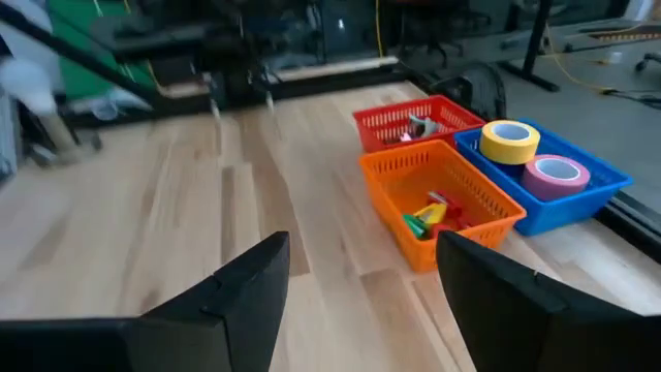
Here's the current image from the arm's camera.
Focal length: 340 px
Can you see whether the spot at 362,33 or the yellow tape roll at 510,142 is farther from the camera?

spot at 362,33

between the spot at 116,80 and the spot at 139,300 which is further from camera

spot at 116,80

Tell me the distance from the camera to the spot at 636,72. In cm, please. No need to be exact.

294

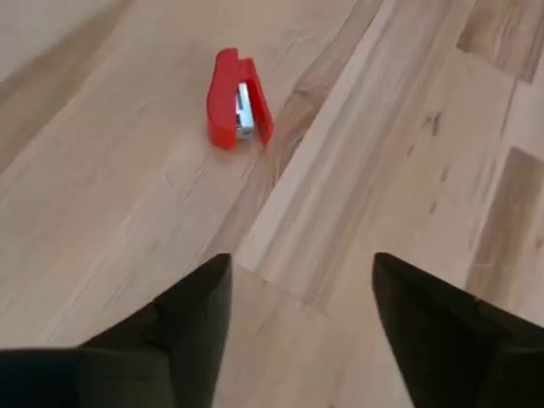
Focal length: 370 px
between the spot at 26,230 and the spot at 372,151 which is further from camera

spot at 372,151

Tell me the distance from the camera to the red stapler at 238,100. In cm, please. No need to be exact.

15

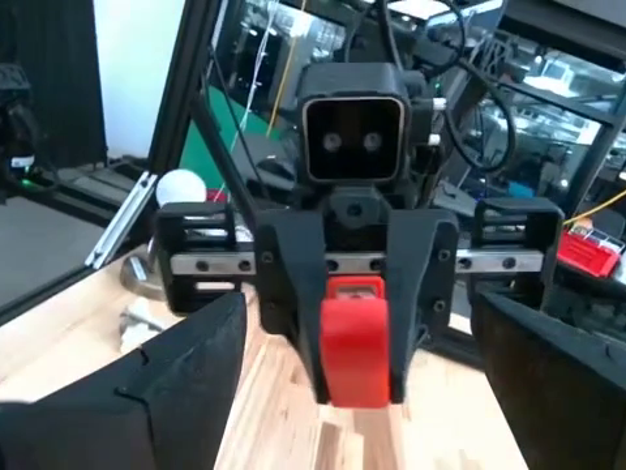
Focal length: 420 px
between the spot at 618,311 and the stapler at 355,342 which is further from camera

spot at 618,311

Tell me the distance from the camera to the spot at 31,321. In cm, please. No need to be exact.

42

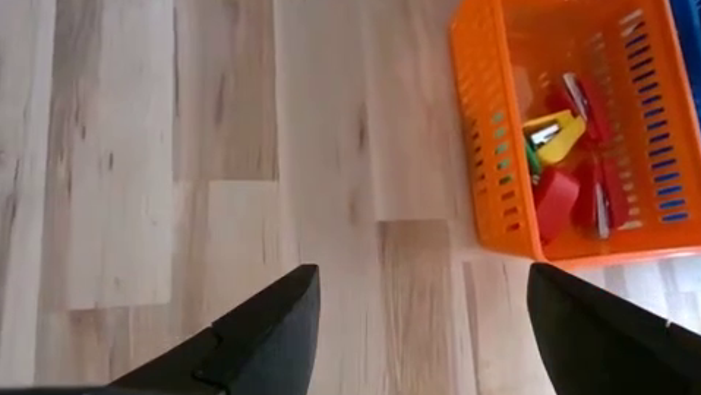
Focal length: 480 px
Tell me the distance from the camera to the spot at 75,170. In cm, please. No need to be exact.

19

